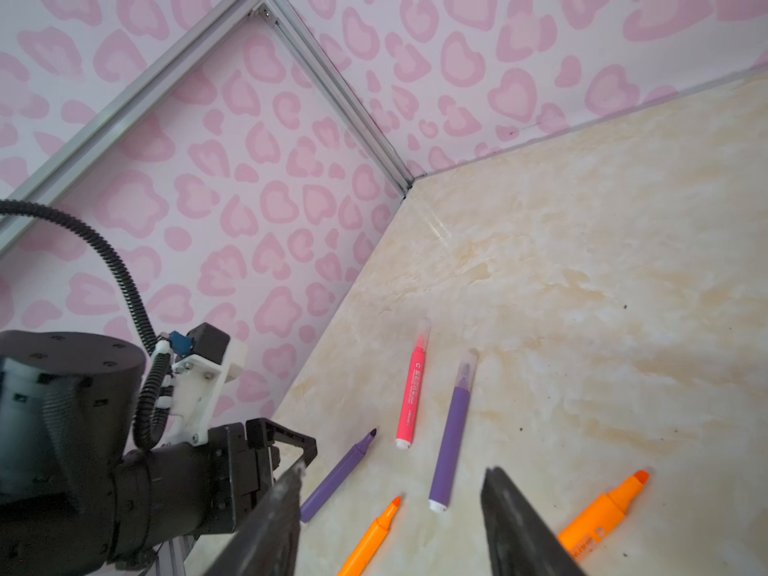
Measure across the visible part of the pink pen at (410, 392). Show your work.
True size ≈ 14.0 cm
Edges: (402, 449), (422, 319)
Apparent size = √((422 - 402)² + (449 - 319)²) = 132 px
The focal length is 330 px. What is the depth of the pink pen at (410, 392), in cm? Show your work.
Distance from the camera = focal length × true size / apparent size = 330 × 14.0 / 132 = 35.0 cm
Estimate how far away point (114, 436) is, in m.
0.170
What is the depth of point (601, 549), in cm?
19.8
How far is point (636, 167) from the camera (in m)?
0.340
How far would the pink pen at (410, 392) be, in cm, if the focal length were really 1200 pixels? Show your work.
Distance from the camera = focal length × true size / apparent size = 1200 × 14.0 / 132 = 127.3 cm
